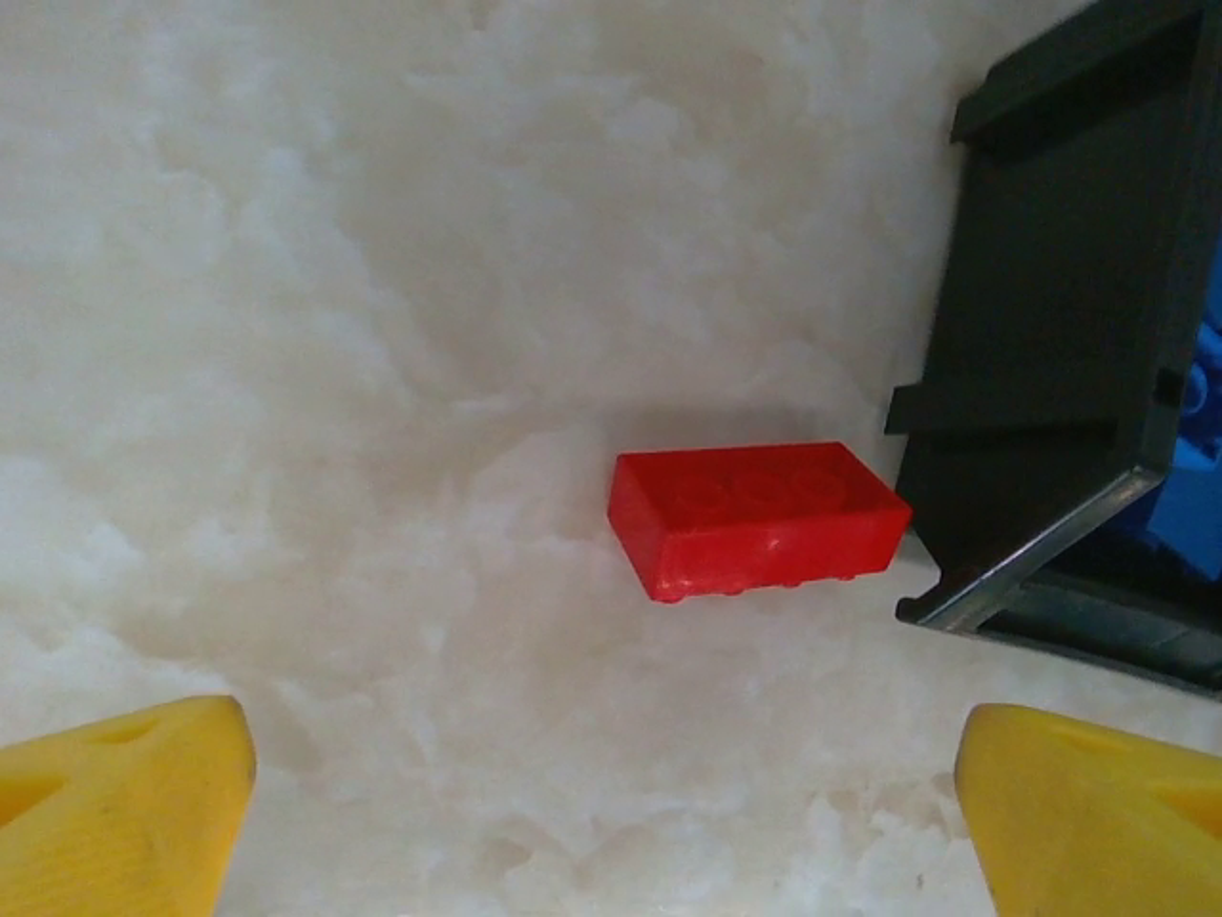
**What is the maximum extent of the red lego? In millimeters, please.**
About 69 mm.

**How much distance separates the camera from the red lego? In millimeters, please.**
Somewhere near 162 mm.

